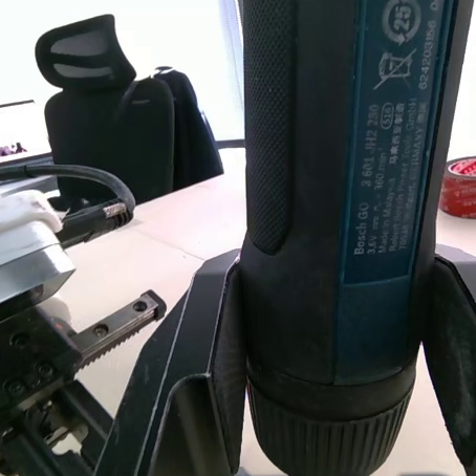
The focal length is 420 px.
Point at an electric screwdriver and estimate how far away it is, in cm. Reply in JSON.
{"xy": [353, 76], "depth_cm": 5.8}
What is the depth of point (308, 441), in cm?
8.4
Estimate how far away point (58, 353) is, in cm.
14.0
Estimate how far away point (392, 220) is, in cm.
6.6
